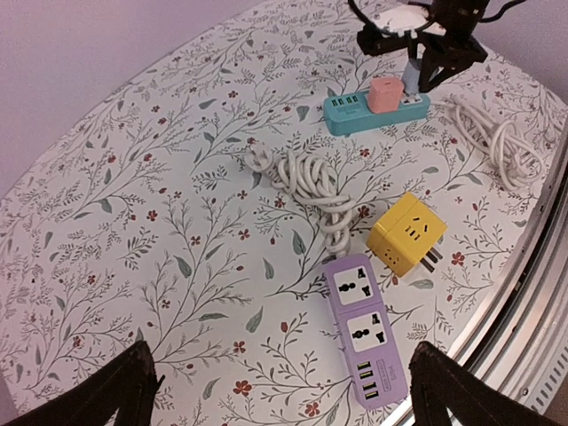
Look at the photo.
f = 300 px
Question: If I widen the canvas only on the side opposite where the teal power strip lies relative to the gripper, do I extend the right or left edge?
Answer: Left.

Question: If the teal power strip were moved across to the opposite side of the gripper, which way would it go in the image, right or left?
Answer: Left.

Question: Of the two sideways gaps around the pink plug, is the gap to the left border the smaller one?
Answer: No.

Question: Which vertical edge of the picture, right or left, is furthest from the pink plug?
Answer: Left.

